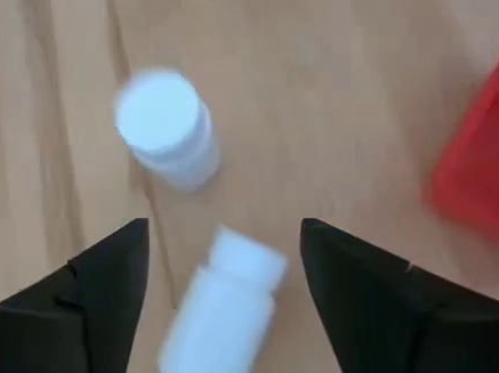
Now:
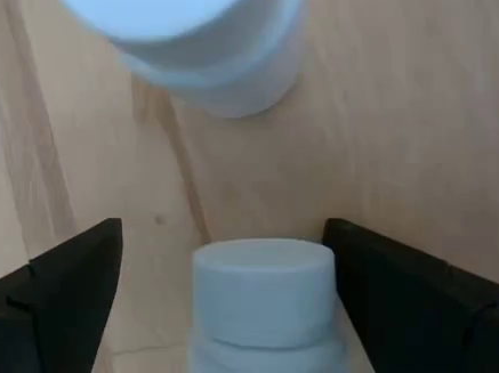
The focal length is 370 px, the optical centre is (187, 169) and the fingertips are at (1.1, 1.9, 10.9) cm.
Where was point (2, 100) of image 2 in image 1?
[47, 171]
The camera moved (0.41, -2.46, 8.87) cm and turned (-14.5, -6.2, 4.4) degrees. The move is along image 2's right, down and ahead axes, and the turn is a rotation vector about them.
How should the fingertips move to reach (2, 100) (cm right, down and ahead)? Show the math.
In image 1: (47, 171)
Lens distortion: small
Without the rotation = (47, 171) rotated by (14.5, 6.2, -4.4) degrees = (85, 86)
Parallax in x = 85 - 2 = 83 px
Pixels from centre = 85 - 187 = -102 px
Depth = (focal length * move right - pixels from centre * move ahead) / parallax = (370 * 0.41 - (-102) * 8.87) / 83 = (151.7 - (-904.74)) / 83 = 1056.44 / 83 = 12.7 cm
Right of the camera = (x - centre x) * depth / focal length = (2 - 187) * 12.7 / 370 = -6.3 cm
Down from the camera = (y - centre y) * depth / focal length = (100 - 169) * 12.7 / 370 = -2.4 cm
Offset = (right, down, depth) - fingertips = (-6.3, -2.4, 12.7) - (1.1, 1.9, 10.9) = (-7.4, -4.3, 1.8) cm
Between the fingers? no
